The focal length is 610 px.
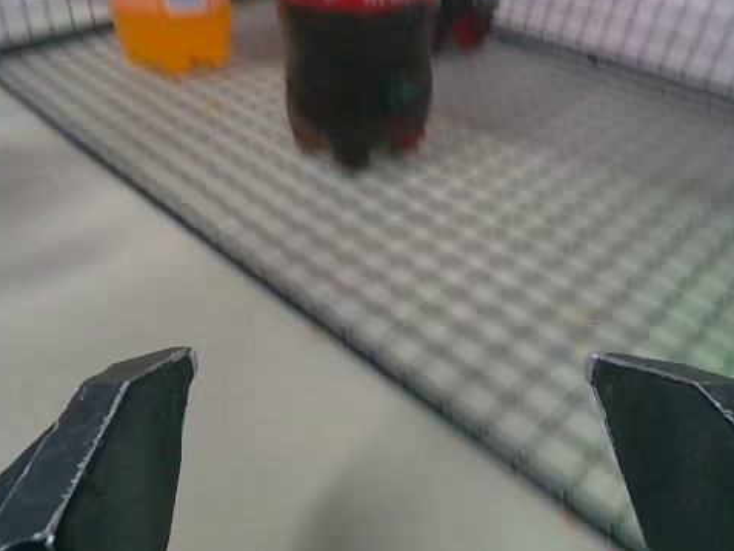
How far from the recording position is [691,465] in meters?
0.077

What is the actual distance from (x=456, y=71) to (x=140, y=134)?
180 millimetres

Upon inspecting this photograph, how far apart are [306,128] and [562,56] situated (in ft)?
0.643

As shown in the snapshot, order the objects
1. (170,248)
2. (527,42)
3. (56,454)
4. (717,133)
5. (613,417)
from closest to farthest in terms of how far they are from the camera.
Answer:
(56,454) < (613,417) < (170,248) < (717,133) < (527,42)

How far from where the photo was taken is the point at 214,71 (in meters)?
0.340

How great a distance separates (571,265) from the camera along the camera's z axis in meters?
0.224

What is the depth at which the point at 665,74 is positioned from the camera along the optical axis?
1.181ft

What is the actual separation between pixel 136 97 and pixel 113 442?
286 mm

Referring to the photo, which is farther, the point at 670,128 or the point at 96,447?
the point at 670,128

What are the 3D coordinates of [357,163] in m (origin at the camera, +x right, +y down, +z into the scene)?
(-0.004, -0.048, 0.266)

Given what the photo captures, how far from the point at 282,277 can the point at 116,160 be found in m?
0.110

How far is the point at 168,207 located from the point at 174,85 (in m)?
0.116

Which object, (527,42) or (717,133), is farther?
(527,42)

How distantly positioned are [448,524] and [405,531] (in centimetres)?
1.1

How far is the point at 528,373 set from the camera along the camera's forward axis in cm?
18.3

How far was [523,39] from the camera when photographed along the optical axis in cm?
39.3

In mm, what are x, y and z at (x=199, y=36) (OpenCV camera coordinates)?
(-88, -125, 319)

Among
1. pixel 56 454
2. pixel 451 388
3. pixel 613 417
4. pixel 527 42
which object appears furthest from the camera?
pixel 527 42

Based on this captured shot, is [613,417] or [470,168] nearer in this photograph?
[613,417]

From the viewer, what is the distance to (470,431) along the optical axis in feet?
0.542

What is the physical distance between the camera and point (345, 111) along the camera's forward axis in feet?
0.815

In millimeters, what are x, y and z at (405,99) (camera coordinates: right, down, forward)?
(16, -72, 253)

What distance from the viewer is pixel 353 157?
10.36 inches
